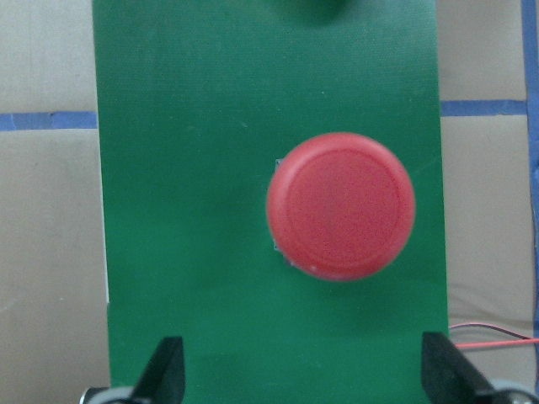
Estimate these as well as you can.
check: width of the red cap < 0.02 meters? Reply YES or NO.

NO.

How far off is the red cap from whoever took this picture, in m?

0.144 meters.

